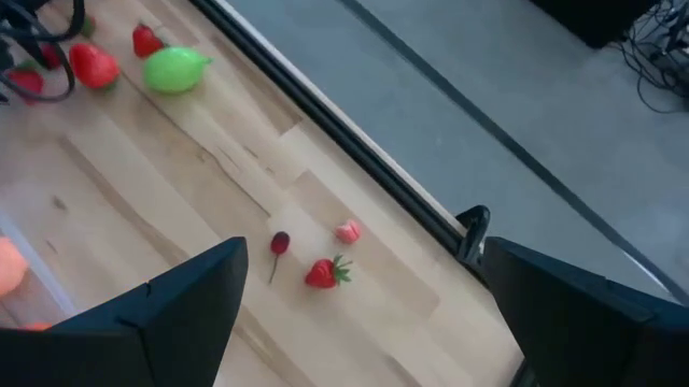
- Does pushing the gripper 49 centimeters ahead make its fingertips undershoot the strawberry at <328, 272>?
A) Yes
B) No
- B) No
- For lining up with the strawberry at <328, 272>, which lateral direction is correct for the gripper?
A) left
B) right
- A) left
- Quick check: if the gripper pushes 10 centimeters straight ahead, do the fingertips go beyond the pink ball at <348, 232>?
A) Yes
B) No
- B) No
